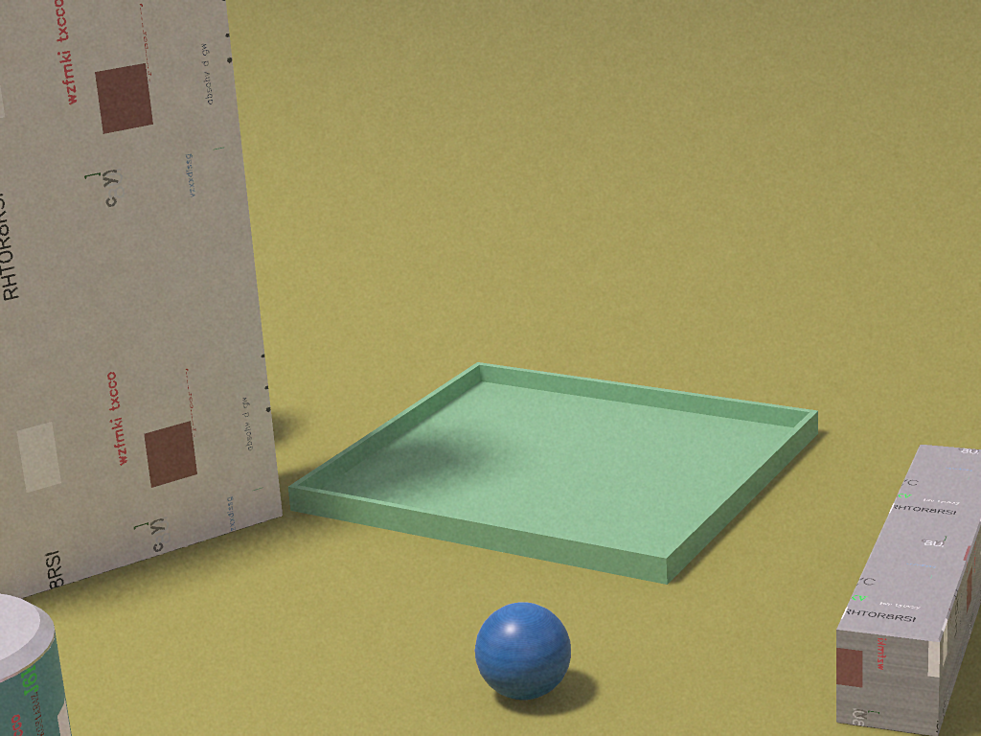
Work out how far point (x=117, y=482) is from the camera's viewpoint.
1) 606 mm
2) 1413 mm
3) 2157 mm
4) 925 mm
4
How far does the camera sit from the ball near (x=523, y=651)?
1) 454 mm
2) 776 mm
2
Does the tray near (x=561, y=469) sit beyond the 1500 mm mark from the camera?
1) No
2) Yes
1
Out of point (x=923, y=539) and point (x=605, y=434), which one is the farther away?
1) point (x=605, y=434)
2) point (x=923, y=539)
1
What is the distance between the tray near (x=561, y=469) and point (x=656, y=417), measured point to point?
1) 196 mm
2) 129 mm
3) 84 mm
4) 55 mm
3
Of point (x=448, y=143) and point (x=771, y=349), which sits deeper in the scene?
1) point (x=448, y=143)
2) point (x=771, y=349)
1
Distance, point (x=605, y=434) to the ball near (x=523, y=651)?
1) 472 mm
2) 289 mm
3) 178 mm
2
